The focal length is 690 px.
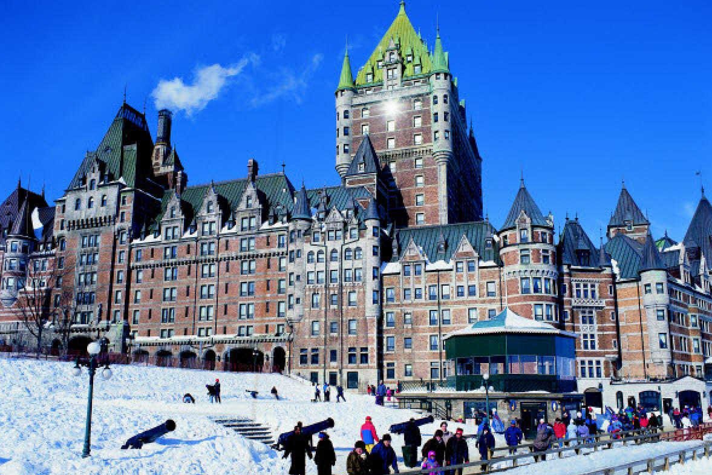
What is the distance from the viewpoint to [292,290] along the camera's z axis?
7340cm

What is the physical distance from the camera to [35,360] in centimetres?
4335

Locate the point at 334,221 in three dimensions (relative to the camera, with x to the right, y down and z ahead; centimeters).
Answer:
(-225, -173, 7344)

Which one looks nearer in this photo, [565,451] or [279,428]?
[565,451]

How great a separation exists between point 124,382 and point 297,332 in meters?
28.1

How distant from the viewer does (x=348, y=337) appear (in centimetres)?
7032

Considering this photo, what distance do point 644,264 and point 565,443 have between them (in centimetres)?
4596

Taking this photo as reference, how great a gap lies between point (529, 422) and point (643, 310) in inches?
1113

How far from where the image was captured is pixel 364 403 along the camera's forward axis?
49690mm

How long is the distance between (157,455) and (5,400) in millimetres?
11018

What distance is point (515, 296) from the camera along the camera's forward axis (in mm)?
65269

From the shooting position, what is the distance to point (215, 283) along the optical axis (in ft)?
262

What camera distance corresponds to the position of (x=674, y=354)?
68.3 m

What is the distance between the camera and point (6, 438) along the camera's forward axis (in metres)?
24.5

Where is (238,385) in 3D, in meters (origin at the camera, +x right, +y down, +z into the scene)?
(-9.41, 11.78, 55.10)

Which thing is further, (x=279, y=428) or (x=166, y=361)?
(x=166, y=361)

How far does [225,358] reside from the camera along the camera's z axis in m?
76.4

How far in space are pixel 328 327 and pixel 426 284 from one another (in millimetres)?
10978

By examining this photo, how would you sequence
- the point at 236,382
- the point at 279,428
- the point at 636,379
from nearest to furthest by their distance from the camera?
the point at 279,428, the point at 236,382, the point at 636,379

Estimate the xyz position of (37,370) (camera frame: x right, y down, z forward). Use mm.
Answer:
(-18698, 7808, 40529)

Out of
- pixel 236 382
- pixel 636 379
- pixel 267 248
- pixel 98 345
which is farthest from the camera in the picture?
pixel 267 248

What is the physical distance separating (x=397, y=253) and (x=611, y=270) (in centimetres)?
2170

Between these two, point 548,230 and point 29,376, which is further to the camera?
point 548,230
